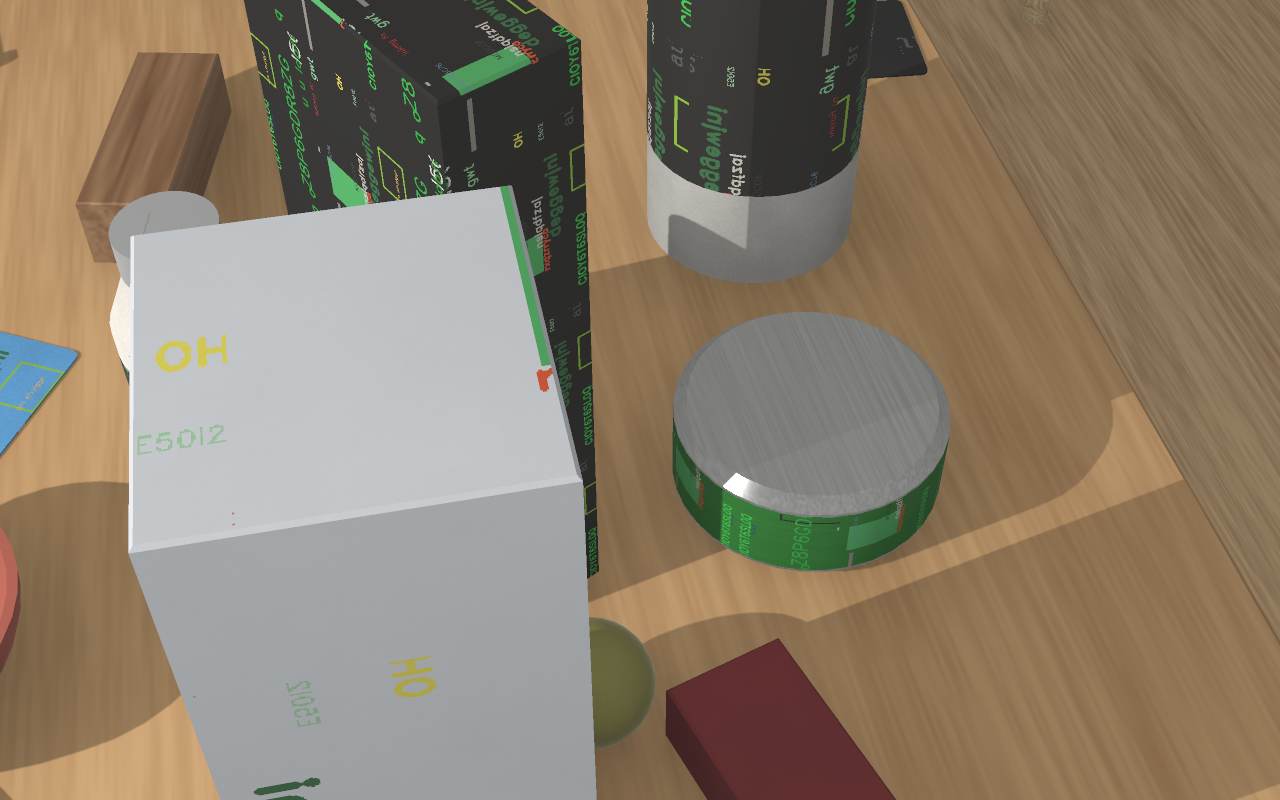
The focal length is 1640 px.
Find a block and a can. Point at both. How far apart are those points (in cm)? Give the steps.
Block: pixel (155, 139), depth ~ 60.1 cm
Can: pixel (809, 440), depth ~ 49.1 cm
Gap in the image plane ~ 25.2 cm
Depth gap = 60.1 - 49.1 = 11.0 cm
Straight-line distance = sqrt(gap in the image plane**2 + depth gap**2) = sqrt(25.2**2 + 11.0**2) = 27.5 cm
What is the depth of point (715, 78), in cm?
52.9
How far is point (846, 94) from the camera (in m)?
0.544
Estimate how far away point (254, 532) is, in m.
0.249
